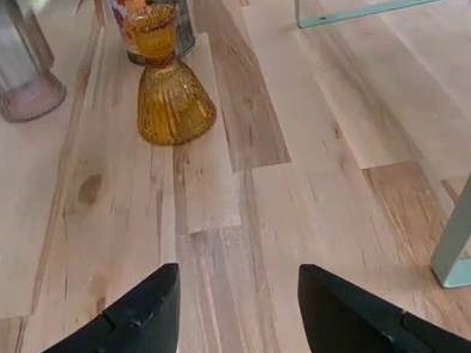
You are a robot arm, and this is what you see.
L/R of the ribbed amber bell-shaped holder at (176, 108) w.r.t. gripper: left
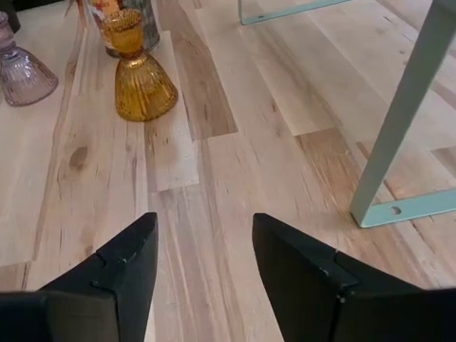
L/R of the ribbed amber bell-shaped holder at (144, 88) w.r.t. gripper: left
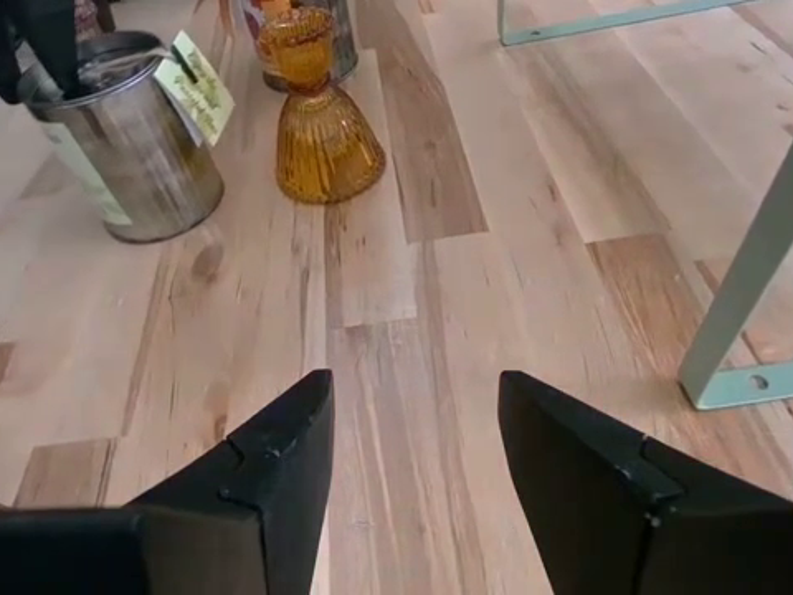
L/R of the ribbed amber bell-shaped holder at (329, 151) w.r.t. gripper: left
